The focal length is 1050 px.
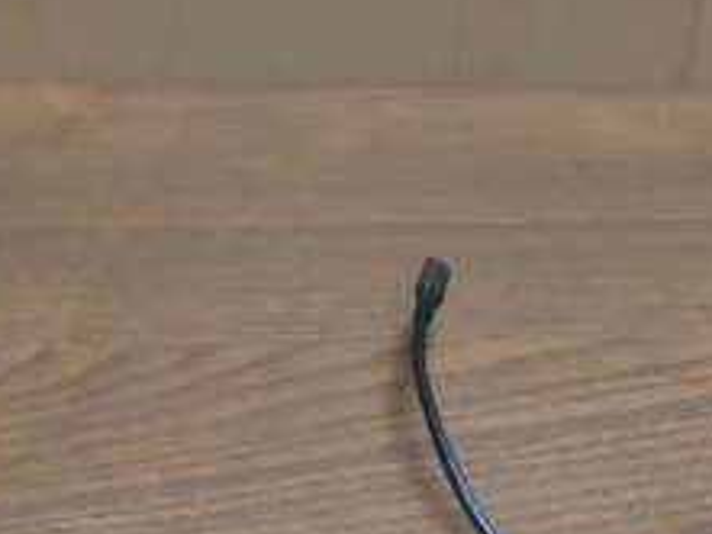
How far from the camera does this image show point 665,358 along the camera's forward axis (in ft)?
1.36

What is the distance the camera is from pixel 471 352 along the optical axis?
1.342ft

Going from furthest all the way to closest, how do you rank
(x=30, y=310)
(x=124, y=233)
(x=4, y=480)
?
(x=124, y=233) > (x=30, y=310) > (x=4, y=480)

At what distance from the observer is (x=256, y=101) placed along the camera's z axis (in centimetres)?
59.6

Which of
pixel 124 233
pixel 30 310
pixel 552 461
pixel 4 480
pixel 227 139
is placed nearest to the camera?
pixel 4 480

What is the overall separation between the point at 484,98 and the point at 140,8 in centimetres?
20.7

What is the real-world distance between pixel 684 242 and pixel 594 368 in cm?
11.7

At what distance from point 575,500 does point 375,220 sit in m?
0.19

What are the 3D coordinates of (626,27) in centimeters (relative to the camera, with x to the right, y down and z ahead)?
(16.3, -14.6, 63.4)

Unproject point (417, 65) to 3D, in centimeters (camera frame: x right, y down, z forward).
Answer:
(3.6, -12.2, 62.8)

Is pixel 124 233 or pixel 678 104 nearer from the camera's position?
pixel 124 233

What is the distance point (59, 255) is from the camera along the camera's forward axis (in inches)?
17.65

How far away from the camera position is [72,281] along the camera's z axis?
0.43 metres

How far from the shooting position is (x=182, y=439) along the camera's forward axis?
35.8 cm

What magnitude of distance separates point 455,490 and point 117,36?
37.1cm

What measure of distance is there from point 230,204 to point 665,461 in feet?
0.76

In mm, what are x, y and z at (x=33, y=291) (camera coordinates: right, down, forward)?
(-132, 10, 426)

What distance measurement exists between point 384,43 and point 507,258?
0.667 ft

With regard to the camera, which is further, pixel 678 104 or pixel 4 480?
pixel 678 104

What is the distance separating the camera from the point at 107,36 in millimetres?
592

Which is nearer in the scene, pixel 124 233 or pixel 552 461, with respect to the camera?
pixel 552 461

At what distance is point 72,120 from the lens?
0.56 meters

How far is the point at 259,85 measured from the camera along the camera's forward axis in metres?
0.62
